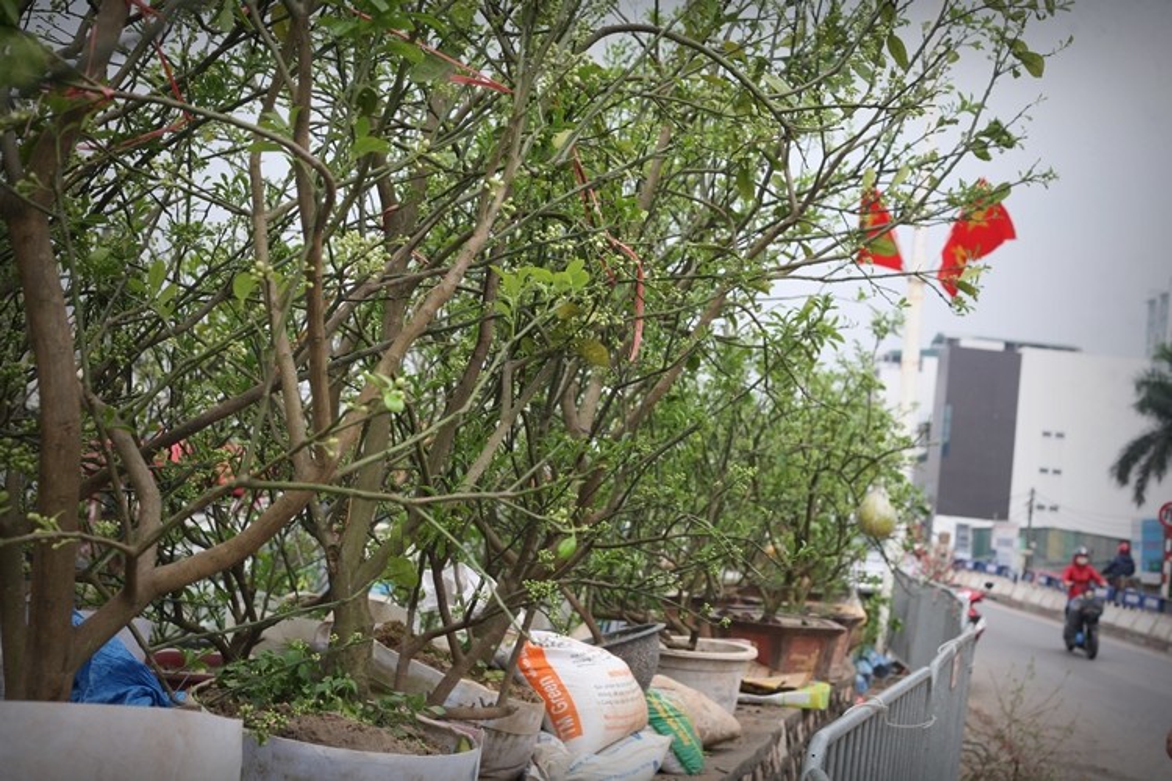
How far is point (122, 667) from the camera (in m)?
4.30
